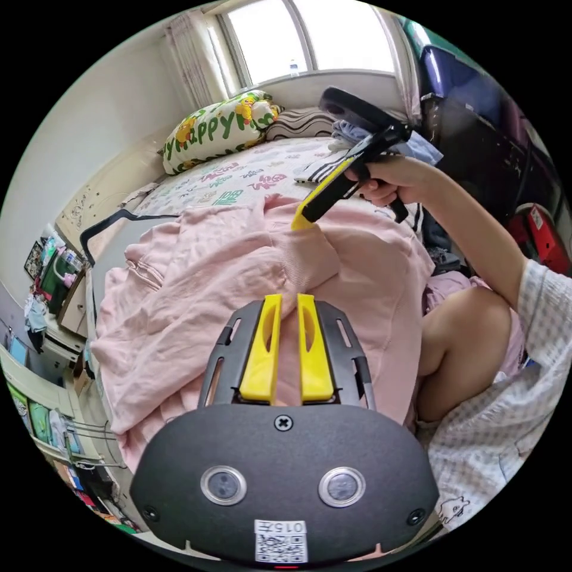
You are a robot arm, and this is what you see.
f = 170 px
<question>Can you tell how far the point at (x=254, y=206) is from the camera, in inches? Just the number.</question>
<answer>14.0</answer>
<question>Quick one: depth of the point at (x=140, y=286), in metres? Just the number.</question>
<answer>0.289</answer>
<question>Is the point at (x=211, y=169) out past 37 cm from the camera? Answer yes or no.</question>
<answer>Yes.</answer>
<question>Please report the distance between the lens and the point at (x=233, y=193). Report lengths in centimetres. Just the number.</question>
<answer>48.0</answer>
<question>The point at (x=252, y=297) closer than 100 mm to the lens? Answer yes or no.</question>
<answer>No.</answer>
